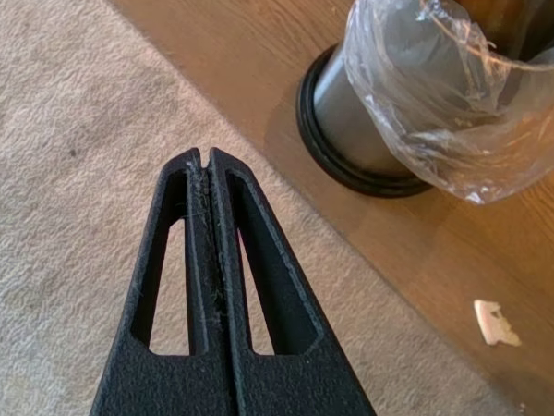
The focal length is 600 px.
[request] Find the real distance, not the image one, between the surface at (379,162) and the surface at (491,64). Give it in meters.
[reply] roughly 0.270 m
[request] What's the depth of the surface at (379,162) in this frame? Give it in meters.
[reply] roughly 0.800 m
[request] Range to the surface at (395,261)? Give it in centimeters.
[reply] roughly 81.7 cm
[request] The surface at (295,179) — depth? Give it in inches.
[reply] roughly 32.3 in
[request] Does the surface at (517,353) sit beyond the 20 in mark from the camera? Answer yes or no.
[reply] yes
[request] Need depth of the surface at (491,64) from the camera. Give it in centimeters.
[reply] roughly 54.2 cm
